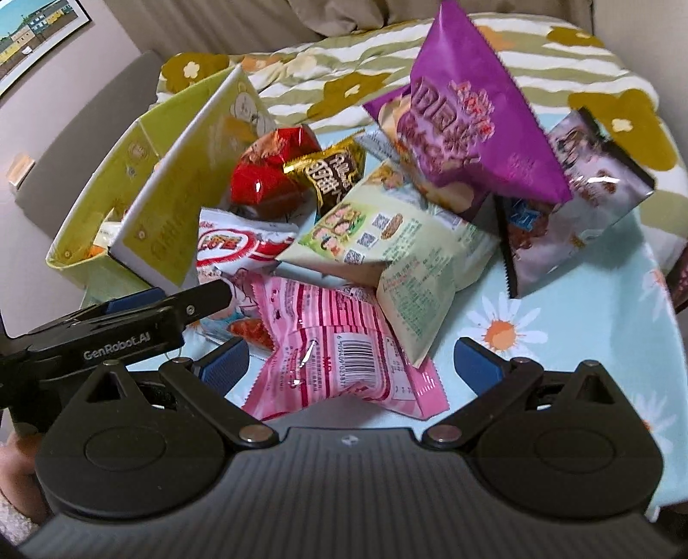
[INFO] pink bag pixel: (339, 343)
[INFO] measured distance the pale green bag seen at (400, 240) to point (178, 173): 21.9cm
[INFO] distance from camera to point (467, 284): 21.5cm
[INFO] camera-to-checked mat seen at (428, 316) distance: Not in frame
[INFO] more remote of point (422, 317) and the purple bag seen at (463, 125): Point (422, 317)
